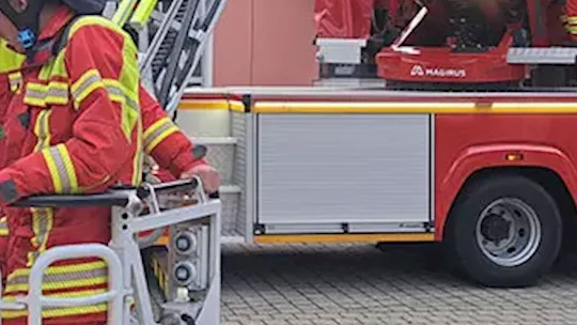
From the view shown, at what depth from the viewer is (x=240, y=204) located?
778 centimetres

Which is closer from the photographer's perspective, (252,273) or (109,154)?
(109,154)

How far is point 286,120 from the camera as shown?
7.81 m

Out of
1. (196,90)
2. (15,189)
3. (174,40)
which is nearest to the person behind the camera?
(15,189)

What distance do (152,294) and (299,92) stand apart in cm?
481

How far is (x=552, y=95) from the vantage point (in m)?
8.42

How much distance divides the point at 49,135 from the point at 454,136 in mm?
5339

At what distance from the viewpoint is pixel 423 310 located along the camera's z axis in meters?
7.62

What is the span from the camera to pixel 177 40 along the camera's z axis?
5.80 metres

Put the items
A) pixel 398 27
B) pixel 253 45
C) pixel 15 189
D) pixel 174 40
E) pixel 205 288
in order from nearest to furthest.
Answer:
1. pixel 15 189
2. pixel 205 288
3. pixel 174 40
4. pixel 398 27
5. pixel 253 45

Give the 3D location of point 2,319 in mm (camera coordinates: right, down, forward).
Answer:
(-760, 420, 2988)

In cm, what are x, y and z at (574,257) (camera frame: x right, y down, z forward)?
(209, 69, 883)

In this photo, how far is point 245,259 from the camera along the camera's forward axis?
934cm

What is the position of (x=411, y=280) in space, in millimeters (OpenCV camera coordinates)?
(896, 866, 8653)

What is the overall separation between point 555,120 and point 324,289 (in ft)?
6.66

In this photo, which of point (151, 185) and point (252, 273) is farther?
point (252, 273)

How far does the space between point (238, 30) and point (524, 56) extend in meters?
10.0

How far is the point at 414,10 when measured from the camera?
969 cm

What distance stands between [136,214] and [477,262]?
5487mm

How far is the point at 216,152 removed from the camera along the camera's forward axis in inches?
309

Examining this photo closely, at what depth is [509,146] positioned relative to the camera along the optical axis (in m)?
8.27

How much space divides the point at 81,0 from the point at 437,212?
529 cm
